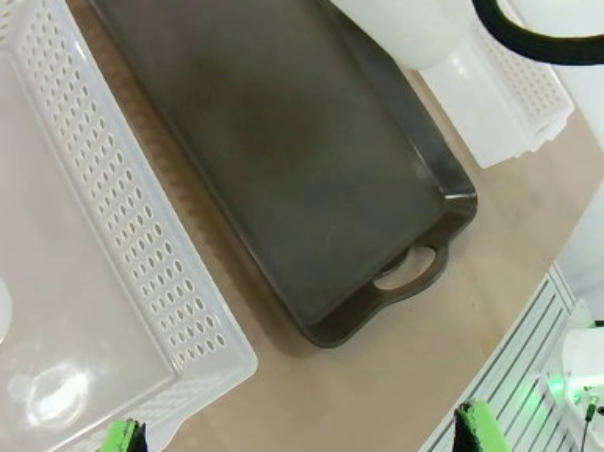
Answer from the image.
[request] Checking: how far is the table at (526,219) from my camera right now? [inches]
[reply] approximately 26.5 inches
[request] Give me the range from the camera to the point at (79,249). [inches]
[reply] approximately 13.4 inches
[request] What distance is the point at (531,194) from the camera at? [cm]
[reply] approximately 70.4 centimeters
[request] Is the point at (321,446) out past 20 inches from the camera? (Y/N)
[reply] N
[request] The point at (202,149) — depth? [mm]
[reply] approximately 422 millimeters
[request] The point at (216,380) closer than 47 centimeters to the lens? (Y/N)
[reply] Y
